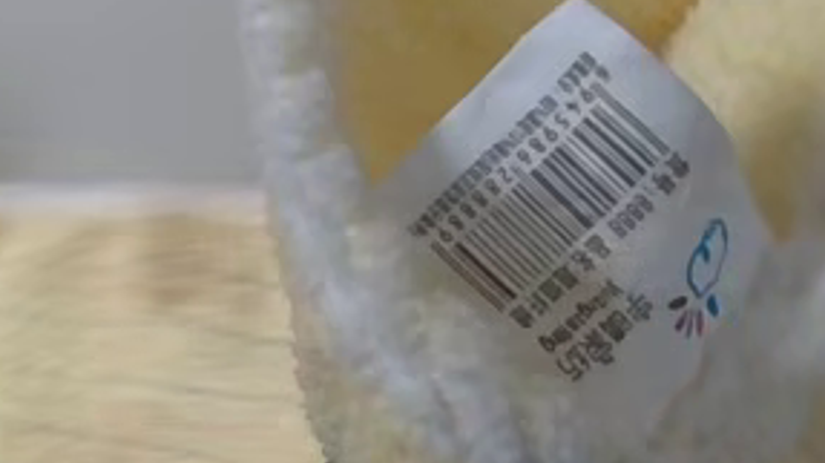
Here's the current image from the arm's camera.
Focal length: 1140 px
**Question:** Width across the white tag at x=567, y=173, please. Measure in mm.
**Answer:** I'd say 27 millimetres.

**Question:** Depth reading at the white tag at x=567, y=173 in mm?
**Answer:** Approximately 88 millimetres.

